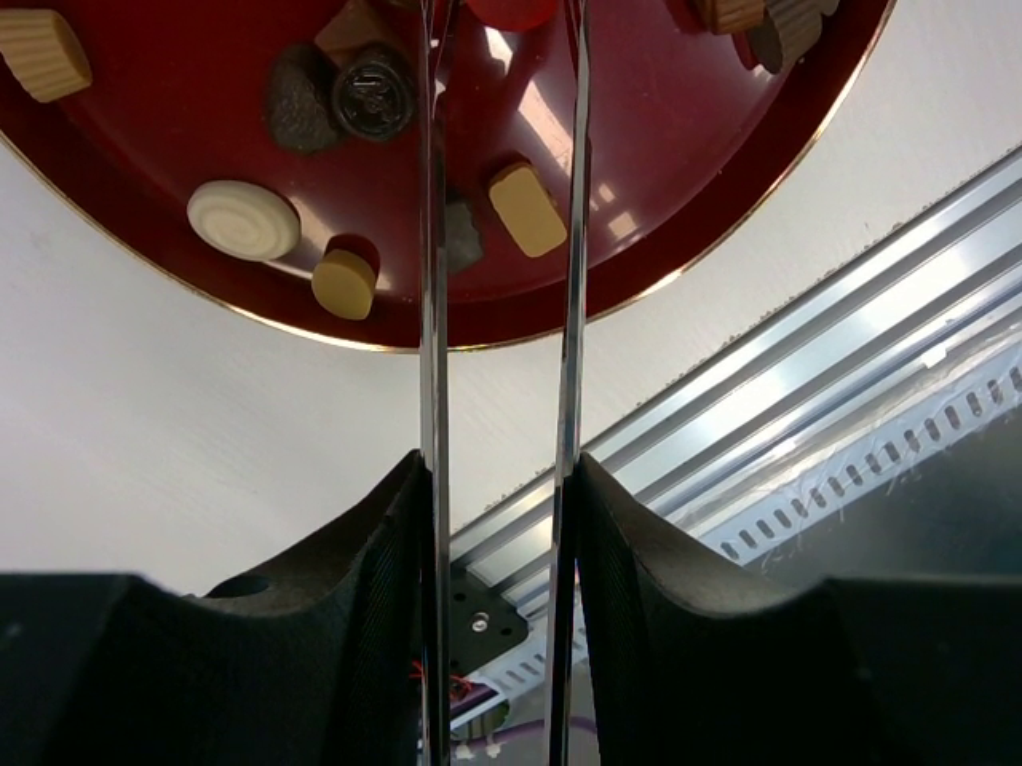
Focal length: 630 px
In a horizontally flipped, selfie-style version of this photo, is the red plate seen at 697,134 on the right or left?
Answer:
Left.
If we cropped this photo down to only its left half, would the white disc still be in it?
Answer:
Yes.
